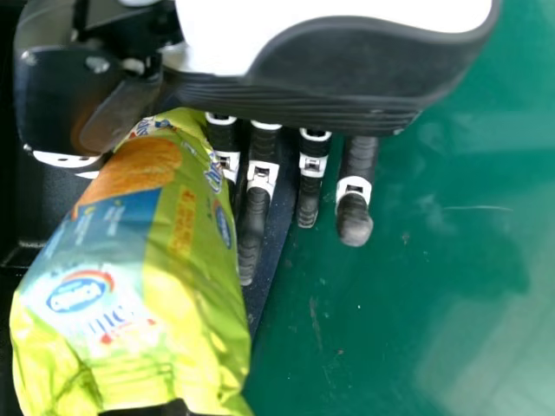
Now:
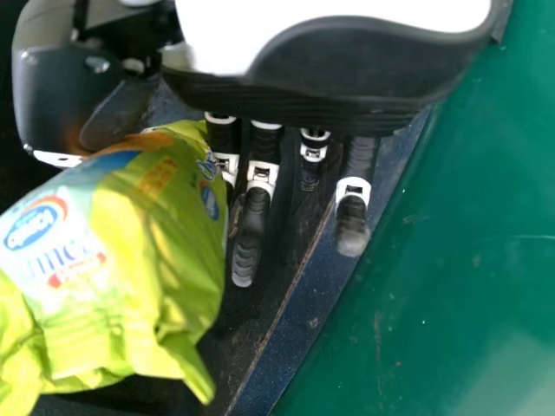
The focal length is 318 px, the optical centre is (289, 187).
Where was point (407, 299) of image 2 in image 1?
[339, 284]
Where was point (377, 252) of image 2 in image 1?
[302, 234]
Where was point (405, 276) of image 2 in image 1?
[334, 258]
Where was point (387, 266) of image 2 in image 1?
[314, 249]
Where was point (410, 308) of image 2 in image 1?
[344, 293]
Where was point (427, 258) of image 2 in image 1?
hidden
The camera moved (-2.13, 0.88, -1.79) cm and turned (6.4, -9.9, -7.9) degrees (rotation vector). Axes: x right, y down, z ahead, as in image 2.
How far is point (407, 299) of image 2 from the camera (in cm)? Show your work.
In image 1: (339, 284)
Lens distortion: too large to triangulate
Depth: about 16.0 cm
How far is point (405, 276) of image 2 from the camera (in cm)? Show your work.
In image 1: (334, 258)
Lens distortion: too large to triangulate
Depth: about 16.5 cm
